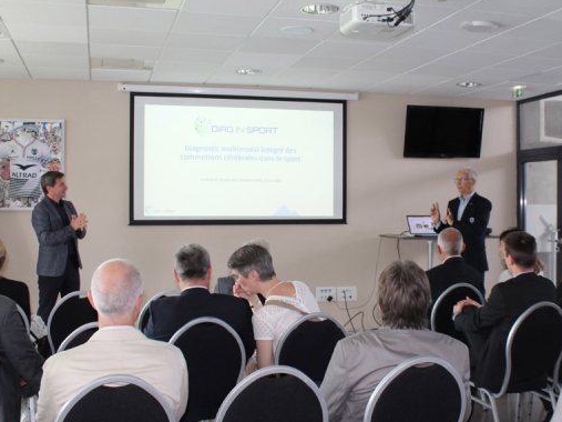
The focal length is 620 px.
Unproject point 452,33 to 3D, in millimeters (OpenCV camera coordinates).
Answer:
(1381, -1421, 4909)

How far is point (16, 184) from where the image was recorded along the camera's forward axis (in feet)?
22.5

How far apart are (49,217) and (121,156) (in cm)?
163

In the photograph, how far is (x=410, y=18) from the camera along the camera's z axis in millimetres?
3905

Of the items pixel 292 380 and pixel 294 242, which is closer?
pixel 292 380

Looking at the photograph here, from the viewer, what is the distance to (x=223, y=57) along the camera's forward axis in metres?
5.87

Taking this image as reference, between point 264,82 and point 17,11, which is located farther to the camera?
point 264,82

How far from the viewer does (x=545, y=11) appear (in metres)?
4.32

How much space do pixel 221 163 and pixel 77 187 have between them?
160 centimetres

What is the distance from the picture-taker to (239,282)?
3.35 m

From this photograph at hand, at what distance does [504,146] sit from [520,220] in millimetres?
1015

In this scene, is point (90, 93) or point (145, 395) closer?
point (145, 395)

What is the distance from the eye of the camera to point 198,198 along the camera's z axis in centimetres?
727

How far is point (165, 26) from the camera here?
487 cm

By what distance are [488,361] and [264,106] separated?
467 cm

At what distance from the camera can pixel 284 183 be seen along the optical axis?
24.5 ft

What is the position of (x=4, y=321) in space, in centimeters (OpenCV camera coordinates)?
(-122, 49, 285)

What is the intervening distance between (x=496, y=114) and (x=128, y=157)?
4.72m

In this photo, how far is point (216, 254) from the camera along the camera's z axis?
7321 millimetres

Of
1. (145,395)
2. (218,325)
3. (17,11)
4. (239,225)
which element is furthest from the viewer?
(239,225)

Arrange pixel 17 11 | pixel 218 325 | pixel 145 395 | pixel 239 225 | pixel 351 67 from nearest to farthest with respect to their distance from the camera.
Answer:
pixel 145 395 → pixel 218 325 → pixel 17 11 → pixel 351 67 → pixel 239 225

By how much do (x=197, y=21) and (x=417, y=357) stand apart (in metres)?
3.43

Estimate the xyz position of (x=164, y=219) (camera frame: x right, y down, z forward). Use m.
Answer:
(-1.32, 0.09, 7.19)
